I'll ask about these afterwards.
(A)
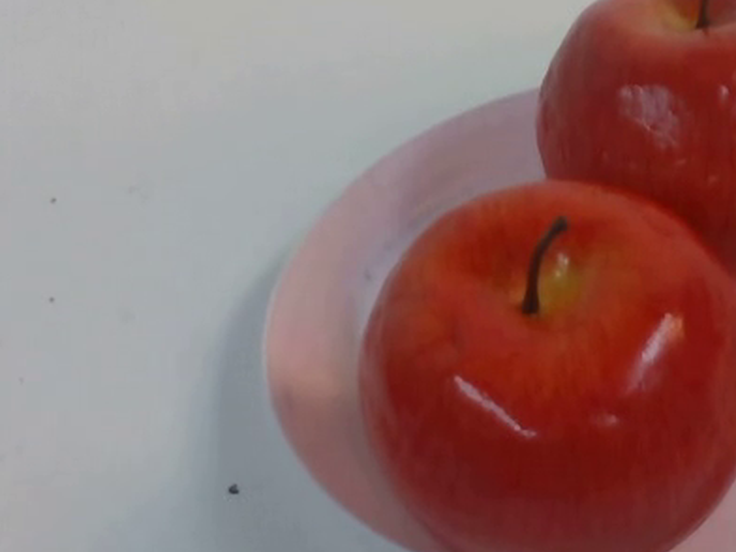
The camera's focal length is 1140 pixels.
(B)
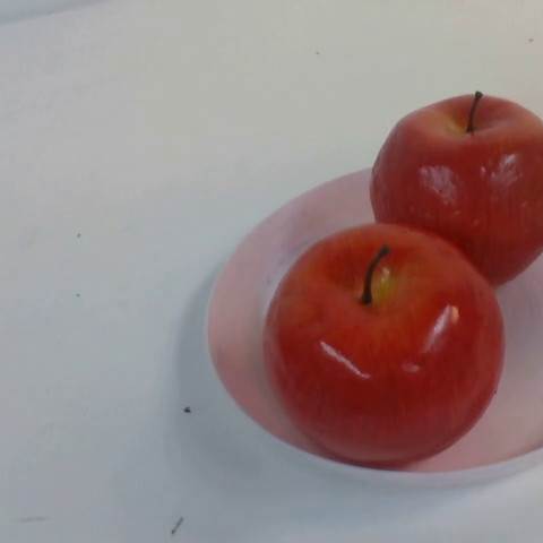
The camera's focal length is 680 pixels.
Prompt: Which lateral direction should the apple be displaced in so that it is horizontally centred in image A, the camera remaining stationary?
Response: Left.

